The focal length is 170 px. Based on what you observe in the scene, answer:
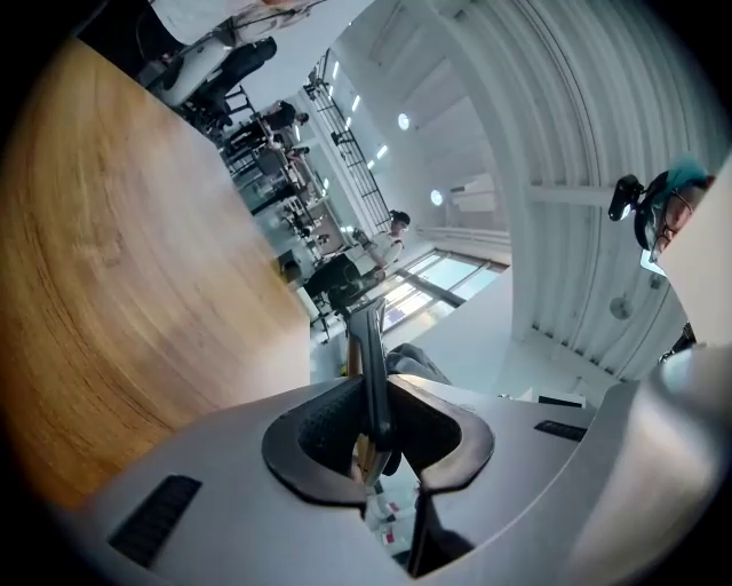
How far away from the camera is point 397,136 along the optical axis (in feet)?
16.005

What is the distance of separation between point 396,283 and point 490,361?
3728mm

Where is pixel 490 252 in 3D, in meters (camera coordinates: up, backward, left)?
(1.044, -4.182, -3.287)

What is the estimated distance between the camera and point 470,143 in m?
3.417

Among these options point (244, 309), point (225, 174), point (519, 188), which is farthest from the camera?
point (519, 188)

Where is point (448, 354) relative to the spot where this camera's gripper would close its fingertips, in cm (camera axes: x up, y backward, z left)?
(-93.1, -232.0, -118.2)

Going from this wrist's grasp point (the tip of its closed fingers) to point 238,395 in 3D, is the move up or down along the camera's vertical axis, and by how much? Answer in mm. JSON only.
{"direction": "down", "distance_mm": 107}

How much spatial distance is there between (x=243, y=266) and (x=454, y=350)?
2784 millimetres

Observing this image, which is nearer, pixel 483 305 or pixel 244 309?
pixel 244 309

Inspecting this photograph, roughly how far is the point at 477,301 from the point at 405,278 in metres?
2.658

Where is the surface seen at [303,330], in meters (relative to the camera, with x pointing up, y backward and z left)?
(-0.153, -0.625, 0.257)

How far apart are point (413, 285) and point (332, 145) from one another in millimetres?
5480

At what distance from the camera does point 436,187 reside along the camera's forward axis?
5384 mm

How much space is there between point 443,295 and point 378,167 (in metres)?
5.147

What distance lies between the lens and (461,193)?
4496 millimetres

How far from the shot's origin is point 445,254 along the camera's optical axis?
18.732ft

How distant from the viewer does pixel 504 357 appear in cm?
194.2

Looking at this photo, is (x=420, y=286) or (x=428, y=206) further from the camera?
(x=428, y=206)

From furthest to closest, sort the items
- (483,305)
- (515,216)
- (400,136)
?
(400,136), (483,305), (515,216)

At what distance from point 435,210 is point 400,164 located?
7.113 feet

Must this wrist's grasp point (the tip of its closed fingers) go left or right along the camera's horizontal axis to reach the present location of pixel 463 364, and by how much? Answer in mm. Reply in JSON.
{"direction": "right", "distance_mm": 1314}

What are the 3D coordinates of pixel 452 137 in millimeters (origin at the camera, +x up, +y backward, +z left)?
(4407, -3755, -2344)

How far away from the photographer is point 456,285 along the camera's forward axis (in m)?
4.071

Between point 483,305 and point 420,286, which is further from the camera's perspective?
point 420,286

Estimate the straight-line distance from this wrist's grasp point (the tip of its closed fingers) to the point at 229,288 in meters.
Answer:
0.391

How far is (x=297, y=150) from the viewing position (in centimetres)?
337.7

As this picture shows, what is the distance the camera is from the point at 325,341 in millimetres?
2173
